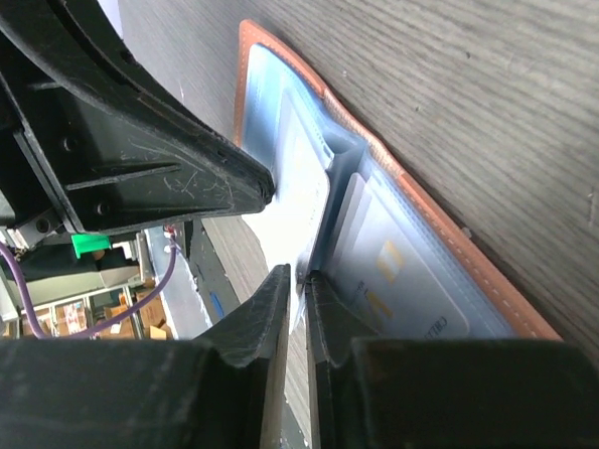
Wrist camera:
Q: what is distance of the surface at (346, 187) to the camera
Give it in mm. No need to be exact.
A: About 125 mm.
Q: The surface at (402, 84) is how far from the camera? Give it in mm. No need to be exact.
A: The camera is 101 mm from the surface at (402, 84).
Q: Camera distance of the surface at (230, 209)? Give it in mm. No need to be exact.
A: 166 mm.
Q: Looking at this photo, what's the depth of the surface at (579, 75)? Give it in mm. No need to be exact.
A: It's roughly 64 mm from the lens.
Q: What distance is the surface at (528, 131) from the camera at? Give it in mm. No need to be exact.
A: The surface at (528, 131) sits about 74 mm away.
